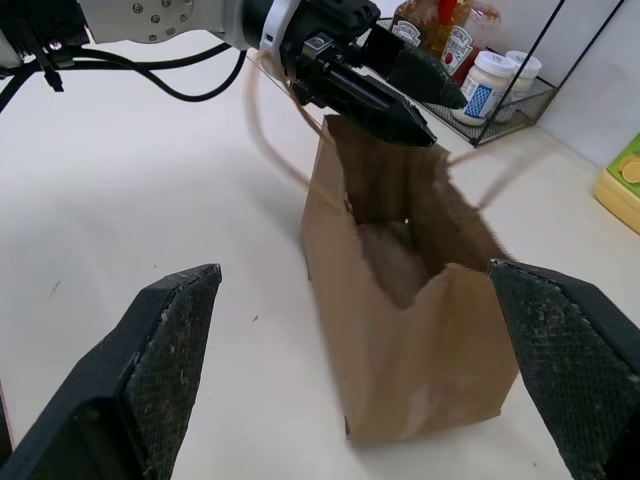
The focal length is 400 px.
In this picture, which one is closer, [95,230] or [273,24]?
[273,24]

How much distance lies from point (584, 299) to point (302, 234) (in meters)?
0.298

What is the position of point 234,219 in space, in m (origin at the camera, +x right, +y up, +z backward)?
(-0.077, 0.020, -0.373)

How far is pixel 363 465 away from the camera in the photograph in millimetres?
249

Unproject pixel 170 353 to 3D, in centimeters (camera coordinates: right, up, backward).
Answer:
(-2.6, -2.0, -7.1)

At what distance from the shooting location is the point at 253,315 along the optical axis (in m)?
0.310

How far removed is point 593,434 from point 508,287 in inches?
1.39

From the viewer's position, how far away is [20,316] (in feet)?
0.924

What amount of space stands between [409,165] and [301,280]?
5.17 inches

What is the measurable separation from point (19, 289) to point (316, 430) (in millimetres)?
243

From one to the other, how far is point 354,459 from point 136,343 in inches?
9.07

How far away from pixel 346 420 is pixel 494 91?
20.37 inches

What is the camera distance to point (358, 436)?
0.245 meters

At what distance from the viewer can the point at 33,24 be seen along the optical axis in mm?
201

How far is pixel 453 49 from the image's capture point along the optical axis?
1.994 ft

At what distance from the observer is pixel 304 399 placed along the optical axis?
272 millimetres

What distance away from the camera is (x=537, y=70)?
582 millimetres

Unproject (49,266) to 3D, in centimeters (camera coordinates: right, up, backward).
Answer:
(-21.1, -2.1, -31.0)

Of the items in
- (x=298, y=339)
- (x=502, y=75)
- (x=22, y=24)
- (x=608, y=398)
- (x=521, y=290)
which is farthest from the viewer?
(x=502, y=75)

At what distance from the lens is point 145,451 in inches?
2.44

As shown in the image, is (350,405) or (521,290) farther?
(350,405)

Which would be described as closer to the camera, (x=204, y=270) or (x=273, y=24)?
(x=204, y=270)

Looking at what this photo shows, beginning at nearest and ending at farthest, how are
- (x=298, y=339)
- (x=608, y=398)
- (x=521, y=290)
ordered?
(x=608, y=398) → (x=521, y=290) → (x=298, y=339)
